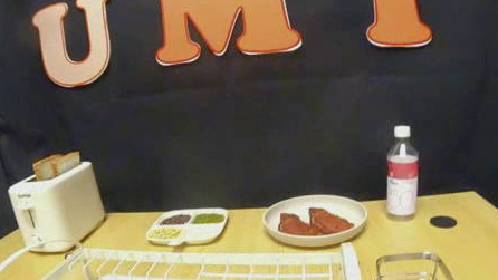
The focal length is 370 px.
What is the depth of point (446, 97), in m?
0.682
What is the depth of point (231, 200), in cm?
87.0
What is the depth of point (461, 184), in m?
0.727
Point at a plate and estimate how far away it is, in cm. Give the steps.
Position in the image: (347, 208)
Opposite edges: (264, 220), (365, 220)
Apparent size = 365 − 264 = 101 px
Actual size ≈ 18.7 cm
Depth = focal length × actual size / apparent size = 370 × 18.7 / 101 = 68.5 cm
